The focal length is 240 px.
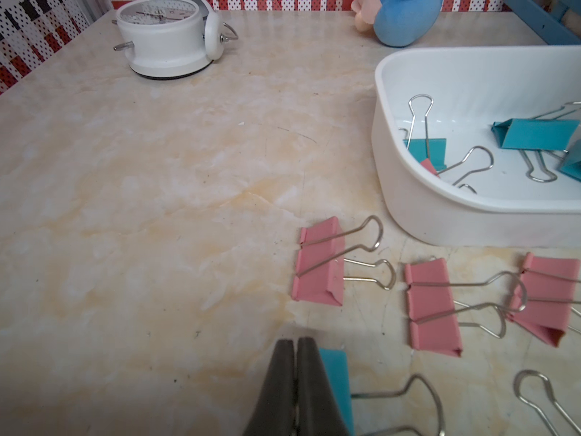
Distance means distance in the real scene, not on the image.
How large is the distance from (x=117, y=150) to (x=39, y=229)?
9.2 centimetres

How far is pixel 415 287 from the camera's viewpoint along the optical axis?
0.158 meters

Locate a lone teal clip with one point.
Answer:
[335, 377]

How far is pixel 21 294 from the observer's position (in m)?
0.171

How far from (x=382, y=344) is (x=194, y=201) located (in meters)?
0.174

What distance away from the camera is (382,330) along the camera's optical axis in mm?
152

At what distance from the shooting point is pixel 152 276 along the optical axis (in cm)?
17.6

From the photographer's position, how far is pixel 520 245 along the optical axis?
0.553 ft

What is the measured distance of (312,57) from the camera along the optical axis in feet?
1.129

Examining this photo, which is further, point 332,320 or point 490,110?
point 490,110

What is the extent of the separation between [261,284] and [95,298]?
11.4cm

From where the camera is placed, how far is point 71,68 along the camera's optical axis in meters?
0.344

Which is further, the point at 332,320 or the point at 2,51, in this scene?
the point at 2,51

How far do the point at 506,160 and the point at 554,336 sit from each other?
0.148m

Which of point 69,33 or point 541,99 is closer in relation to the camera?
point 541,99

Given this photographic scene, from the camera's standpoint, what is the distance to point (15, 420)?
134 millimetres

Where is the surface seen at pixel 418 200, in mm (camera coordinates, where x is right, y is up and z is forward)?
(82, 11, 155)

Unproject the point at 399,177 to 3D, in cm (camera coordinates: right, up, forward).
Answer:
(7.3, 2.6, 16.2)
